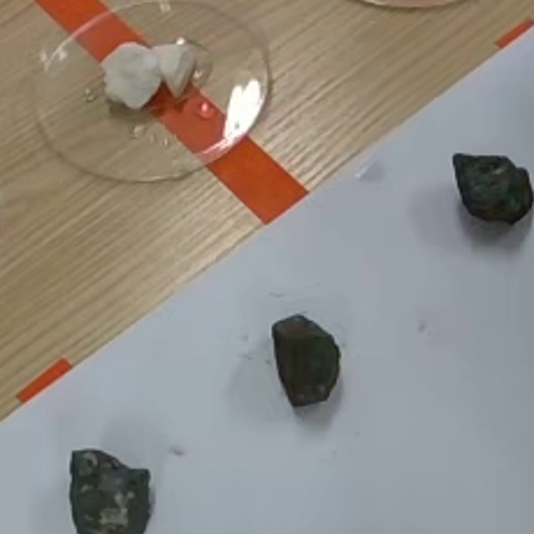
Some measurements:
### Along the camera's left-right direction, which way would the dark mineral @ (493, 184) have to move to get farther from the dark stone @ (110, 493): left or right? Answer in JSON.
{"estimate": "right"}

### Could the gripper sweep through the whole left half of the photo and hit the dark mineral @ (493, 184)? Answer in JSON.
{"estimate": "no"}

